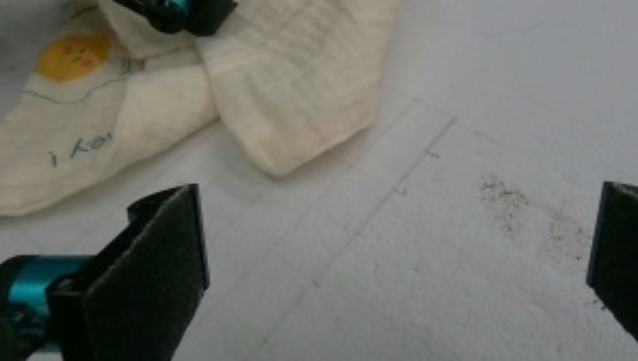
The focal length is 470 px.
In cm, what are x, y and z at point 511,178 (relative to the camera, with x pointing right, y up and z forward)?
(7.3, 0.1, 17.3)

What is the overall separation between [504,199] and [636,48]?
0.401ft

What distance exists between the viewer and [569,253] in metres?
0.152

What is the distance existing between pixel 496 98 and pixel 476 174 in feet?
0.150

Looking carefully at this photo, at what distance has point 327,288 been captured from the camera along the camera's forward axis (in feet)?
0.494

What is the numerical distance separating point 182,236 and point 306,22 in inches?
5.41

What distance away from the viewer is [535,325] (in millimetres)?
138

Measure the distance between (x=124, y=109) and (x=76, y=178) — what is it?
0.032 m

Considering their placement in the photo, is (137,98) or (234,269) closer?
(234,269)

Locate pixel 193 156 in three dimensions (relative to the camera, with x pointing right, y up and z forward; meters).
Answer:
(-0.050, 0.009, 0.192)

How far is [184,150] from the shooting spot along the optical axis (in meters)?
0.194

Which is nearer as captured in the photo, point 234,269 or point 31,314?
point 31,314

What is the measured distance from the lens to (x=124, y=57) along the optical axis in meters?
0.233

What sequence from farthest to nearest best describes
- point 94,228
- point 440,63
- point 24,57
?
point 24,57 > point 440,63 > point 94,228

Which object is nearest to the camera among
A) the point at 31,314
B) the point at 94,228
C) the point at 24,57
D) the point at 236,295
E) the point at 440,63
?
the point at 31,314

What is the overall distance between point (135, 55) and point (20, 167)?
0.070m

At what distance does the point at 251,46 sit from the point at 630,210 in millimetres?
167

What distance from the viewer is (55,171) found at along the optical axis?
192 mm

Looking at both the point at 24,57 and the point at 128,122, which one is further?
the point at 24,57

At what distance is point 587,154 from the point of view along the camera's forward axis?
0.178 meters

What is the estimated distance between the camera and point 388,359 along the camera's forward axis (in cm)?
13.5

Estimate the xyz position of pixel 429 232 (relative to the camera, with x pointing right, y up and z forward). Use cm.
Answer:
(3.9, -1.8, 16.1)

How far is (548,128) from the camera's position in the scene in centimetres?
18.9
